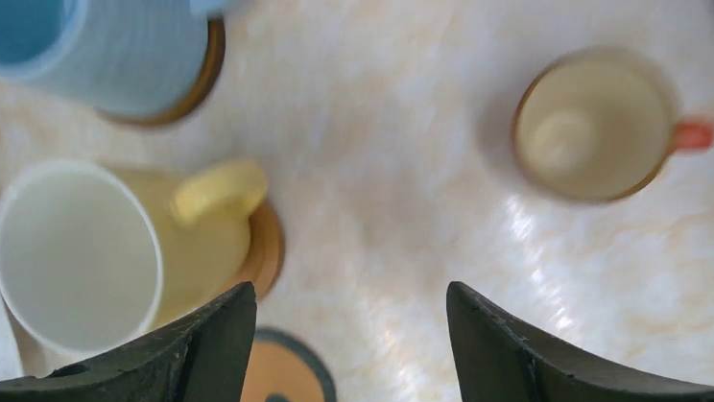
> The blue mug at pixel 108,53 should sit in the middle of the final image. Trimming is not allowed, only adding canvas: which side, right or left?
left
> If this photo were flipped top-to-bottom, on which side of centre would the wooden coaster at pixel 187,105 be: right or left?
left
